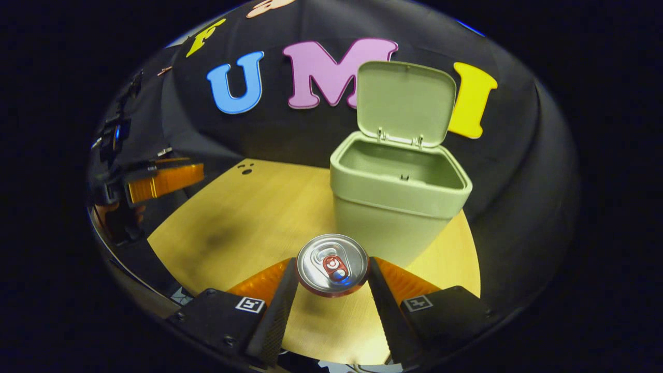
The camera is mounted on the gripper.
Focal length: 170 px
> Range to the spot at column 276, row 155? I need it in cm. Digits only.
73.7
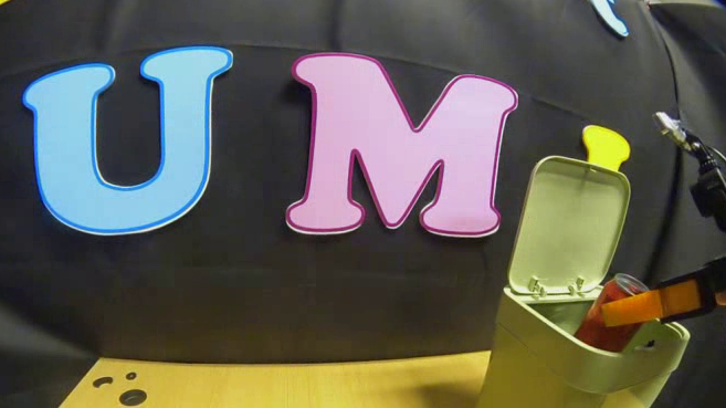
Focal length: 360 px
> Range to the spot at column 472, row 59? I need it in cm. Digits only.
52.4
